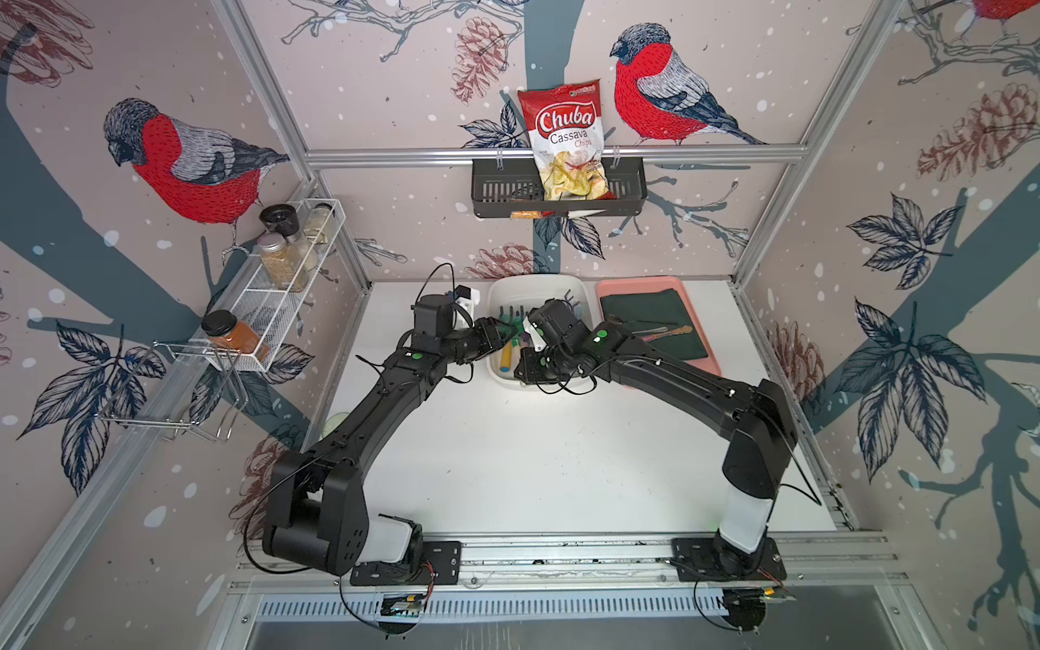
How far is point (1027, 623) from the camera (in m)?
0.554
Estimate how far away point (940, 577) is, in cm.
67.1
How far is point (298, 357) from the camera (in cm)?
96.0
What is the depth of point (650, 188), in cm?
107.1
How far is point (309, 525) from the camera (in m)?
0.433
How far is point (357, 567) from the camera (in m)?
0.741
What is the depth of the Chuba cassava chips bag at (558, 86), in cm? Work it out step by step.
Edges: (518, 93), (598, 78)
Physical size ≈ 17.8 cm
Size in pixels = √((598 - 518)² + (93 - 78)²) = 81 px
Focal length ≈ 390 px
Depth = focal length × physical size / size in pixels = 390 × 17.8 / 81 = 85.7 cm
